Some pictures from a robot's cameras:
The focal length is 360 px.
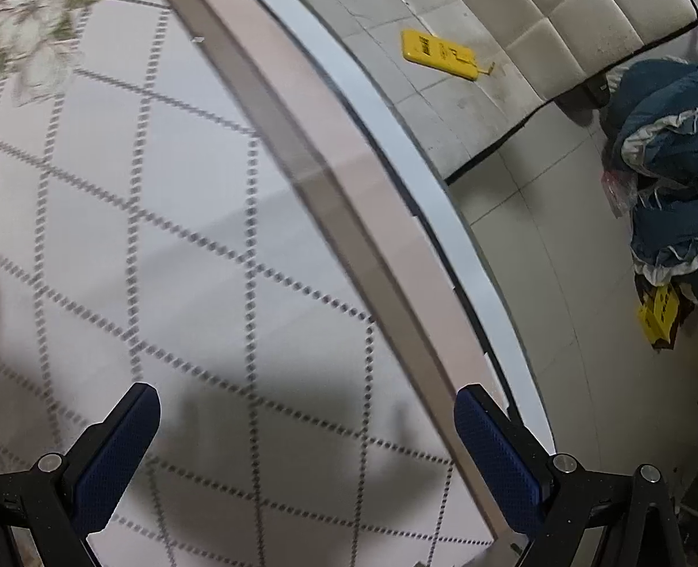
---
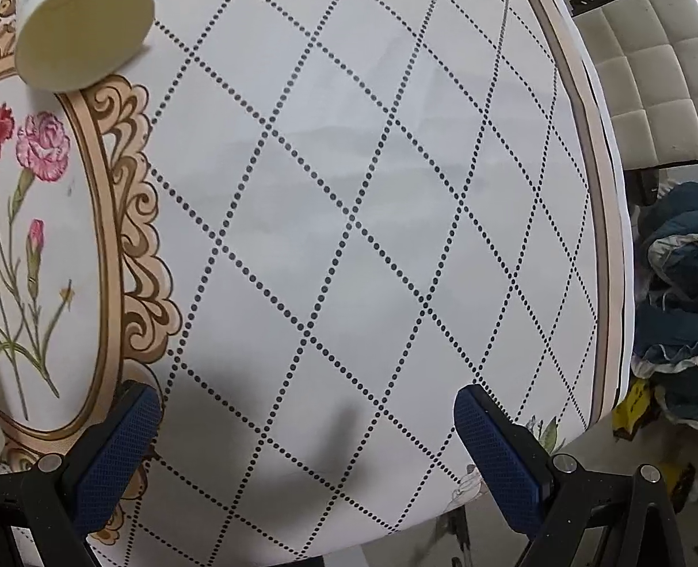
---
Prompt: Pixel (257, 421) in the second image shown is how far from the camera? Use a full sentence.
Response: From the lens, pixel (257, 421) in the second image shown is about 0.176 m away.

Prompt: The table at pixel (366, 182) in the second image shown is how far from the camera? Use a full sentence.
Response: Relative to the camera, the table at pixel (366, 182) in the second image shown sits at a depth of 0.180 m.

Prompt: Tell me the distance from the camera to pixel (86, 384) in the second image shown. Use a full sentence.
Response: Pixel (86, 384) in the second image shown appears at a camera distance of 0.147 m.

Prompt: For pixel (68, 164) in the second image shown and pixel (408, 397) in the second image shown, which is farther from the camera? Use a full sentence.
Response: Between pixel (68, 164) in the second image shown and pixel (408, 397) in the second image shown, the more distant from the lens is pixel (408, 397) in the second image shown.

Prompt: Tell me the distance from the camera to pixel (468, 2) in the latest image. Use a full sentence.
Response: The picture puts pixel (468, 2) in the latest image at a depth of 0.189 m.

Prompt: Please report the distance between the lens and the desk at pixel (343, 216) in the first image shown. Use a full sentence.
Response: The camera is separated from the desk at pixel (343, 216) in the first image shown by 0.167 m.

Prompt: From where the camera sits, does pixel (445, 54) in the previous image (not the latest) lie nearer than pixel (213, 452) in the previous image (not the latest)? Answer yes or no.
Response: no

